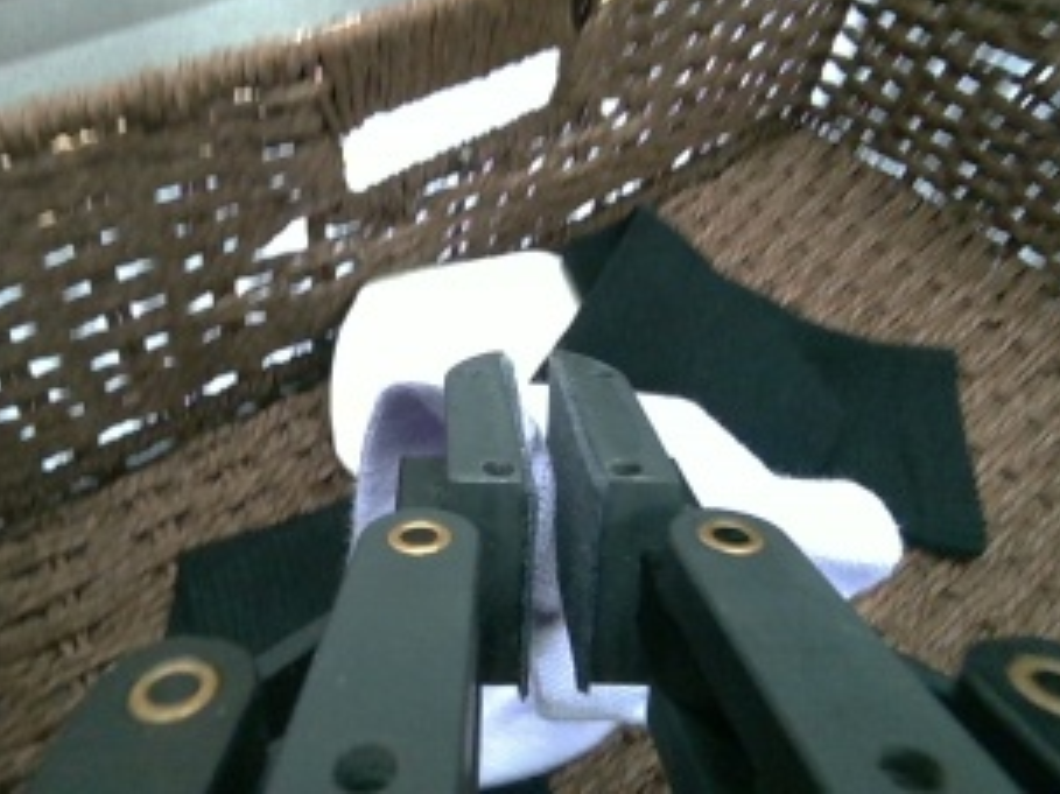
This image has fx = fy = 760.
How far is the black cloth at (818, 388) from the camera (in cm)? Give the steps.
Physical size ≈ 12.9 cm
Edge pixels: (599, 269), (972, 471)
Apparent size = sqrt((972 - 599)^2 + (471 - 269)^2) = 424 px
Depth = focal length * physical size / apparent size = 760 * 12.9 / 424 = 23.1 cm
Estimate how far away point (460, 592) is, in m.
0.065
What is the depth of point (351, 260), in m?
0.226
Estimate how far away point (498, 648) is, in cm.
8.2
